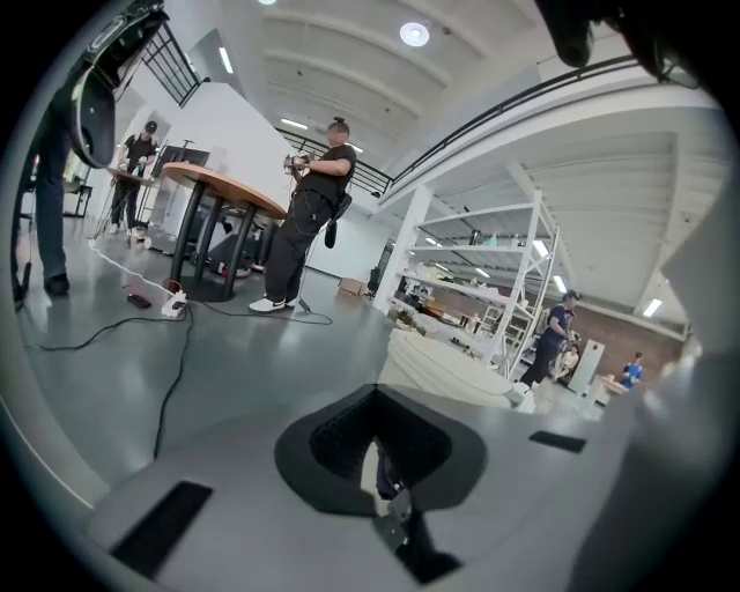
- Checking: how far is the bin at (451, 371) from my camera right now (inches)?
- Roughly 10.1 inches.
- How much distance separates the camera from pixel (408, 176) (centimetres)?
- Roughly 318.1 centimetres.
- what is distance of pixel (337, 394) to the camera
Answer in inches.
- Roughly 27.5 inches.
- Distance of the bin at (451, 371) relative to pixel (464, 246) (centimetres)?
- Roughly 177.4 centimetres.
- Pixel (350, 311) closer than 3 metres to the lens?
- Yep.
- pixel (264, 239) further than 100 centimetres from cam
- Yep.
